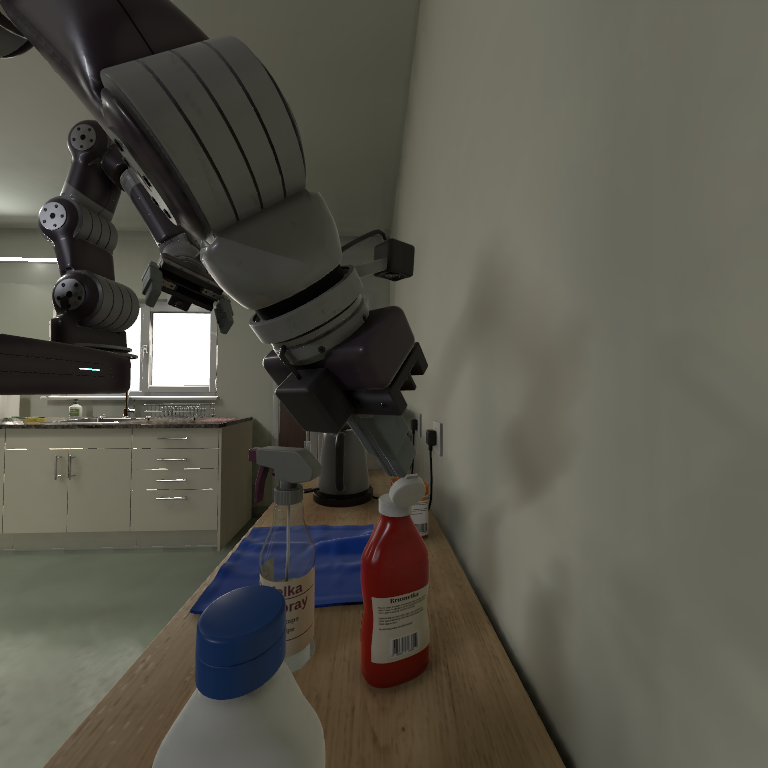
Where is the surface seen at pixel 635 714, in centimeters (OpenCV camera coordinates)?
(17.3, 22.8, 21.1)

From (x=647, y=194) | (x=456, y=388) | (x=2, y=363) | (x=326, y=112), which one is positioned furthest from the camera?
(x=326, y=112)

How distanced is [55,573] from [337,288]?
2.956 meters

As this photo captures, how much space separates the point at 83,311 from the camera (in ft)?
1.883

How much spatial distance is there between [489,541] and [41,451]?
3.071 metres

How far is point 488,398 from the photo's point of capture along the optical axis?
0.476 metres

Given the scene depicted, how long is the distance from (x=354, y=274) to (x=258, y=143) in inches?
2.68

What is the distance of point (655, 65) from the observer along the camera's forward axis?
19.8 cm

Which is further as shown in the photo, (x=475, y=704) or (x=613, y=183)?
(x=475, y=704)

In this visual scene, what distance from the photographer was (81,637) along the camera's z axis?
1420mm

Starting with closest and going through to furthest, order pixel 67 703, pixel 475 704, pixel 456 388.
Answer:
pixel 475 704 → pixel 456 388 → pixel 67 703

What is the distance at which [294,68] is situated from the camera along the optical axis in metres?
1.386

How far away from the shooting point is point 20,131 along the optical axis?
172.6cm

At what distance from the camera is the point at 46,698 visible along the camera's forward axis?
1.138 metres

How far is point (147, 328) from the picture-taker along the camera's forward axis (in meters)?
2.840

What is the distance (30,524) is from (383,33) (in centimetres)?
355.1

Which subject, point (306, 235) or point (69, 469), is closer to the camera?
point (306, 235)

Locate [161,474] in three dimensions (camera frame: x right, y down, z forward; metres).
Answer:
(-1.582, 0.644, 2.181)

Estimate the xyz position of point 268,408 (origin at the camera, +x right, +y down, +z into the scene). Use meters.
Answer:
(-1.058, 0.224, 2.810)

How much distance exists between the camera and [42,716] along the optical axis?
3.528 ft

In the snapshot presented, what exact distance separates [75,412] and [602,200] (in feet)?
12.025

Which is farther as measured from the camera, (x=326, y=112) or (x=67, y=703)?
(x=326, y=112)

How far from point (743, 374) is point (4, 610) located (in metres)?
2.845
